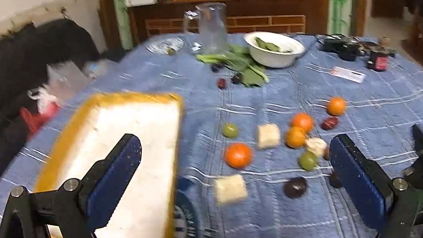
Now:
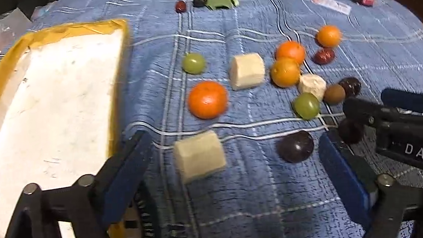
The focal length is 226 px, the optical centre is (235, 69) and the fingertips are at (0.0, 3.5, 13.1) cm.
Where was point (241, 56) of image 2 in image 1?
[263, 126]
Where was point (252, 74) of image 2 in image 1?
[270, 139]
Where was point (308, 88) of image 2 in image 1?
[311, 148]
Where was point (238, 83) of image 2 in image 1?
[261, 145]
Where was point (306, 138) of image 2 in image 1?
[303, 182]
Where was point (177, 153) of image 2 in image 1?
[215, 187]
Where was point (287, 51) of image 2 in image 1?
[299, 121]
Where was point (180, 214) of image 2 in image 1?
[213, 224]
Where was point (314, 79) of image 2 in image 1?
[317, 141]
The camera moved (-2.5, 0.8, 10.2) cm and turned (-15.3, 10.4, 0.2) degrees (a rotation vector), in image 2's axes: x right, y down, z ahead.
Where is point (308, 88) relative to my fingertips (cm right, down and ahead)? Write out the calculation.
Match in image 1: (311, 148)
Lens distortion: too large to triangulate
Depth by eye ≈ 22.4 cm
Right of the camera ≈ 7.5 cm
Down from the camera ≈ 1.9 cm
From the fingertips = (right, down, depth) - fingertips = (7.5, 1.9, 22.4) - (0.0, 3.5, 13.1) = (7.5, -1.6, 9.3) cm
If I closed now, would that point be between the fingertips? no
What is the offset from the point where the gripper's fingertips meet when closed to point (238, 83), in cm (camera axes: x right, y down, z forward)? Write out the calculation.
Match in image 1: (261, 145)
Lens distortion: small
Without the rotation = (261, 145) rotated by (15.3, -10.4, -0.2) degrees = (219, 82)
Shift in x = 219 - 238 = -19 px
Pixels from centre = 219 - 235 = -16 px
Depth = (focal length * move right - pixels from centre * move ahead) / shift = (226 * (-2.5) - (-16) * 10.2) / (-19) = (-565 - (-163.2)) / (-19) = -401.8 / (-19) = 21.1 cm
Right of the camera = (x - centre x) * depth / focal length = (238 - 235) * 21.1 / 226 = 0.3 cm
Down from the camera = (y - centre y) * depth / focal length = (83 - 69) * 21.1 / 226 = 1.3 cm
From the fingertips = (right, down, depth) - fingertips = (0.3, 1.3, 21.1) - (0.0, 3.5, 13.1) = (0.3, -2.2, 8.0) cm
If I closed now, would that point be between the fingertips? no
